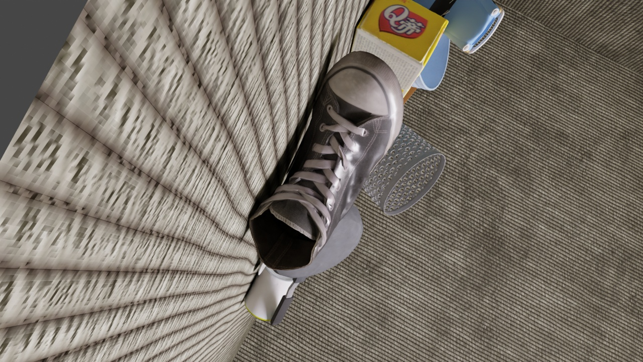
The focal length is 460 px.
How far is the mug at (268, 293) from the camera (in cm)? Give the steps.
Edges: (278, 274), (254, 316)
True size ≈ 10.0 cm
Apparent size = √((278 − 254)² + (316 − 274)²) = 48 px
Depth = focal length × true size / apparent size = 460 × 10.0 / 48 = 95.8 cm
